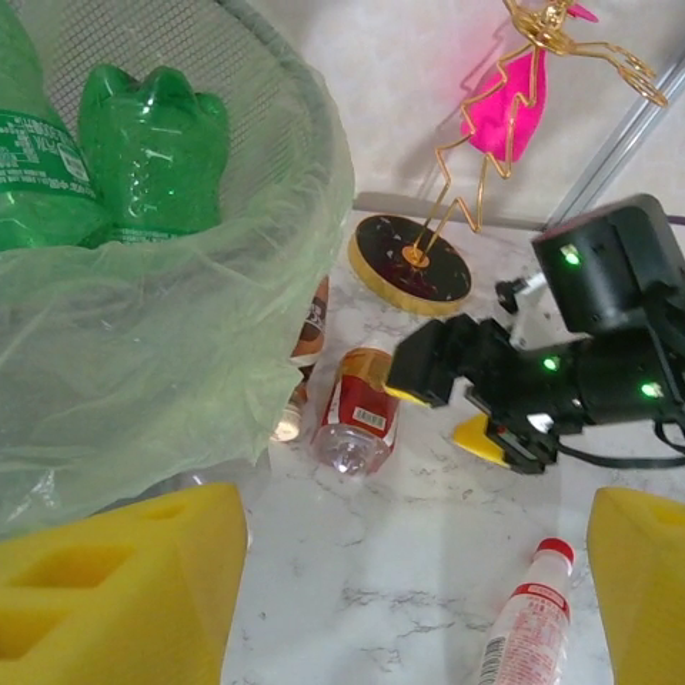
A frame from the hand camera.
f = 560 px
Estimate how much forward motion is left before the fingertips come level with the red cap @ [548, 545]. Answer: 9.8 inches
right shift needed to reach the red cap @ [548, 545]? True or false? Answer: true
